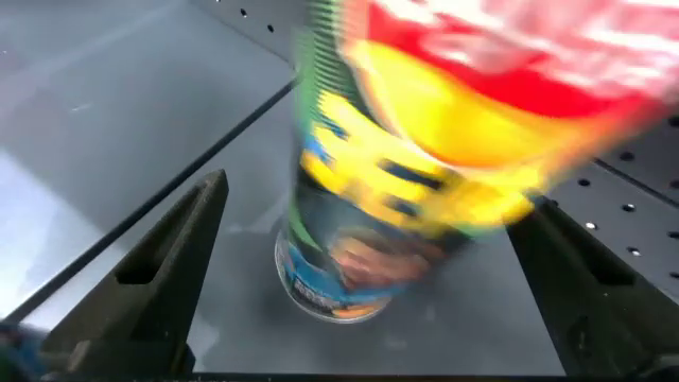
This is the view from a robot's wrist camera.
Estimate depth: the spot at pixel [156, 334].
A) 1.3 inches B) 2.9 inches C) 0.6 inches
B
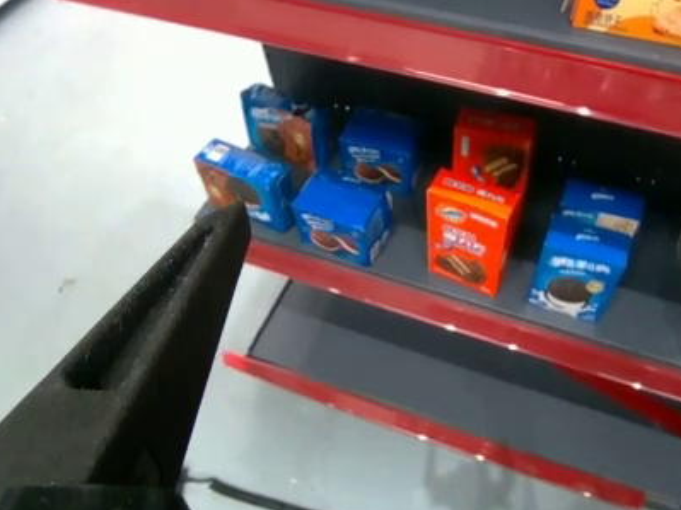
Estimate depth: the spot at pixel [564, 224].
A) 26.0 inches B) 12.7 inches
A
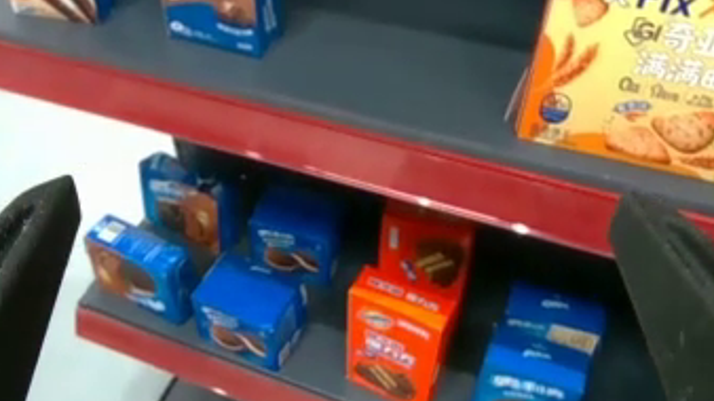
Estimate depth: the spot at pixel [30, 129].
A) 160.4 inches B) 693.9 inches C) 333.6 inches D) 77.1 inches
D
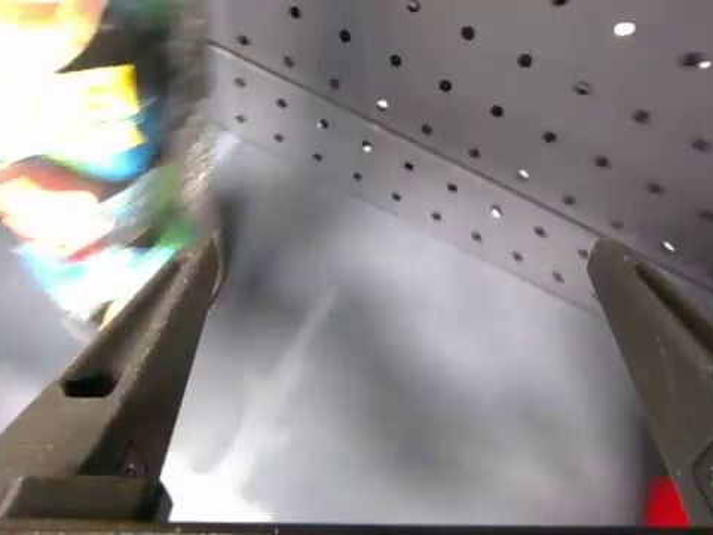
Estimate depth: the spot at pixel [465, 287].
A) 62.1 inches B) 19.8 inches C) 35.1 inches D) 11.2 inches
D
